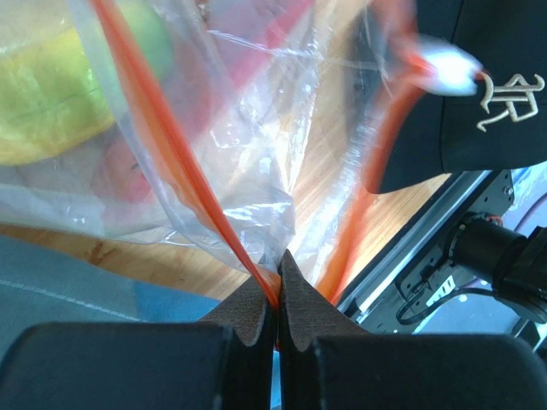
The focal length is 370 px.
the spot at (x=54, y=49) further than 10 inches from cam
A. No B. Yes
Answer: A
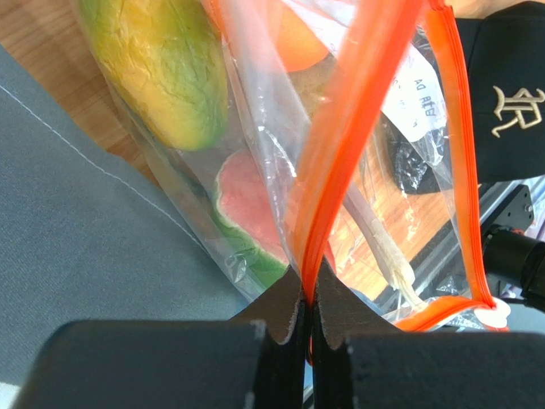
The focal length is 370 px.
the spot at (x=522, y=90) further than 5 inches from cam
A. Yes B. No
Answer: A
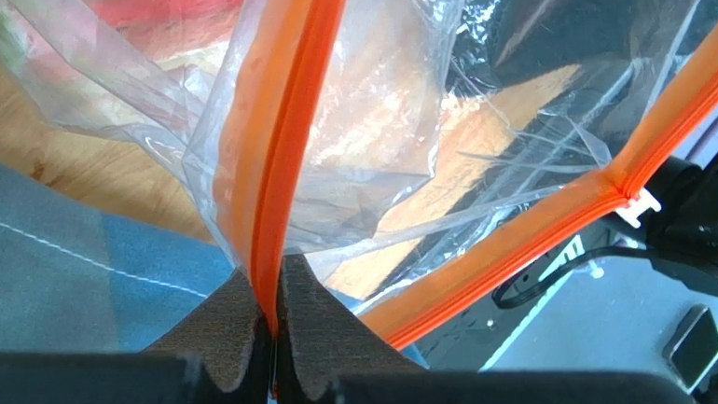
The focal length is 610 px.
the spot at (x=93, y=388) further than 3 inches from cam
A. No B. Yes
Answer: A
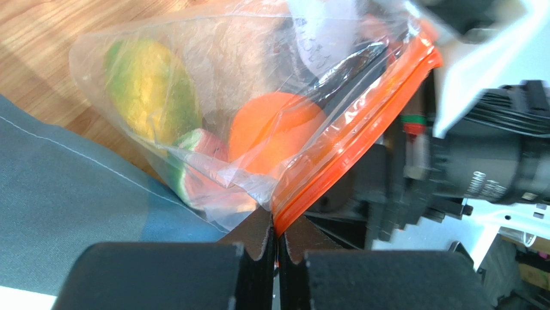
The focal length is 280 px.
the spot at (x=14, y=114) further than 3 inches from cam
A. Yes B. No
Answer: A
